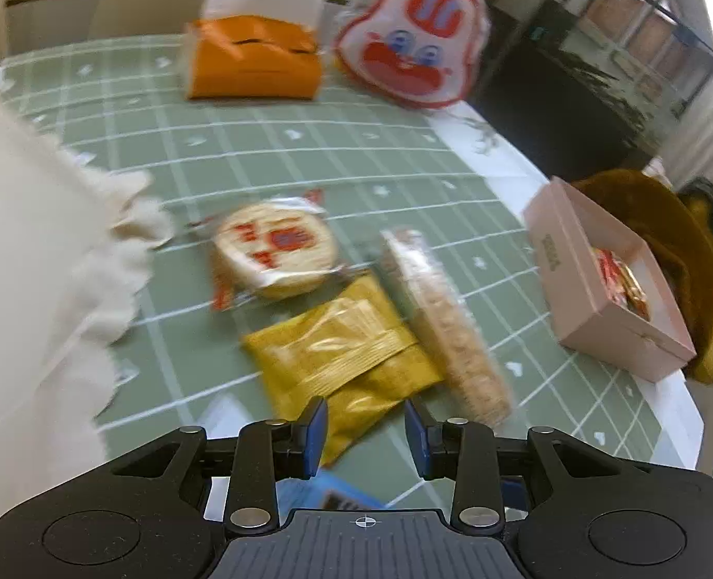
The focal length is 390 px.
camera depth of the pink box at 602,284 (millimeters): 287
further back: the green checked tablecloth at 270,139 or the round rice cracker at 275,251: green checked tablecloth
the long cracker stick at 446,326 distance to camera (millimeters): 235
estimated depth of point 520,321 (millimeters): 314
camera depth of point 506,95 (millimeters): 1994
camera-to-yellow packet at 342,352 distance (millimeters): 203
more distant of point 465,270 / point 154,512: point 465,270
